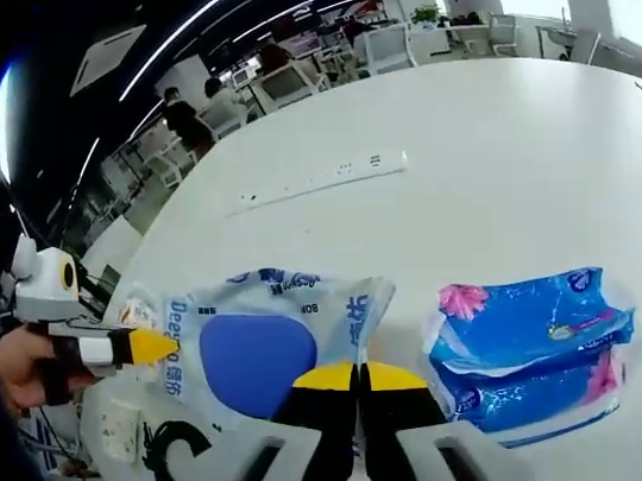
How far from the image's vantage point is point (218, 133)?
2.563 meters

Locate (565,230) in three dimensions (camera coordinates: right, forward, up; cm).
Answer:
(19.9, 13.2, 1.1)

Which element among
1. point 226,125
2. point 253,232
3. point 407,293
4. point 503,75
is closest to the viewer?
point 407,293

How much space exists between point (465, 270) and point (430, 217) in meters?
0.064

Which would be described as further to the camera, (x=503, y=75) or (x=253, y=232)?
(x=503, y=75)

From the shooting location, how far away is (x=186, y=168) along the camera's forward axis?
2693 millimetres

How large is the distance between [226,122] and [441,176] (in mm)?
2852

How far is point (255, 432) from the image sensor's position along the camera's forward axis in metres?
0.054

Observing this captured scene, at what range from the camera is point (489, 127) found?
26.2cm

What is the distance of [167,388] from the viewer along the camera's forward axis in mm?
169

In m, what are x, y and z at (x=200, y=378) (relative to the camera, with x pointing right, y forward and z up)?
(-0.102, 0.164, -0.109)

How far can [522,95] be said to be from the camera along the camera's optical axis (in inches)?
11.36

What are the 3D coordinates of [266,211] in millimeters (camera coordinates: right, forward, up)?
(-75, 340, 39)

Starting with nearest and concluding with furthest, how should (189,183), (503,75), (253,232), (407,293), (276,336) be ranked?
1. (276,336)
2. (407,293)
3. (253,232)
4. (503,75)
5. (189,183)

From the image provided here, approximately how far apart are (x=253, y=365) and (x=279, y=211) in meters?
0.216

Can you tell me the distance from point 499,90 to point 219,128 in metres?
2.860

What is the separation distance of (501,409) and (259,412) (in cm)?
14.2

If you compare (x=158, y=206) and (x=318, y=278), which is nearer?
(x=318, y=278)

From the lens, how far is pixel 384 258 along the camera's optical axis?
203 mm

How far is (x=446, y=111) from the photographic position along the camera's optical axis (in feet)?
1.096

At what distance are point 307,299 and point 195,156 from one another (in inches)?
124.90

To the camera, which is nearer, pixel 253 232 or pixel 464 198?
pixel 464 198

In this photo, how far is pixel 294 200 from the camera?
328 millimetres
